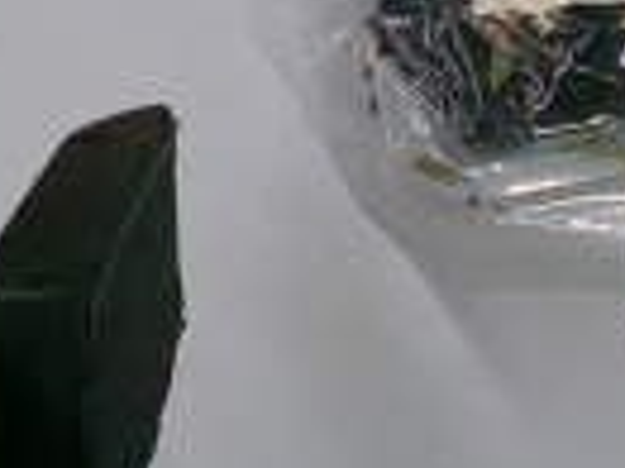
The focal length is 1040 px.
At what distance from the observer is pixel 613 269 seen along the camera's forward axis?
22.0 centimetres

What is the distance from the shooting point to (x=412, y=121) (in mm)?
222

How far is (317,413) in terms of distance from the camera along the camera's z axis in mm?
210

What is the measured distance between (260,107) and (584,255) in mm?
82

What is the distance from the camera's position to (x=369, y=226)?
0.753 feet

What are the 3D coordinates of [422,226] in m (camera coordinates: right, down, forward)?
(0.024, -0.002, 0.226)

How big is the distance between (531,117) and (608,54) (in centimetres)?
2.5

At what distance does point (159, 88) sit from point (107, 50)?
1.8cm

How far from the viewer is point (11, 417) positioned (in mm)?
73

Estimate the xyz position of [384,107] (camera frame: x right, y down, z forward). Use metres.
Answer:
(0.016, -0.028, 0.224)

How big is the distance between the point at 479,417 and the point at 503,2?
3.68 inches

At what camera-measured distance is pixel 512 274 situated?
0.730 feet

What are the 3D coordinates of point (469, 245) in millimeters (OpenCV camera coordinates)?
(34, 2, 226)

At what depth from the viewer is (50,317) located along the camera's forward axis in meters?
0.07

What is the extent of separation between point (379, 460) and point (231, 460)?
0.03 m

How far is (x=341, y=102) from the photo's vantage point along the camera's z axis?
239 mm

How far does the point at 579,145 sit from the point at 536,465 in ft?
0.22

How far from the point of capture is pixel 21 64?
25.3 cm
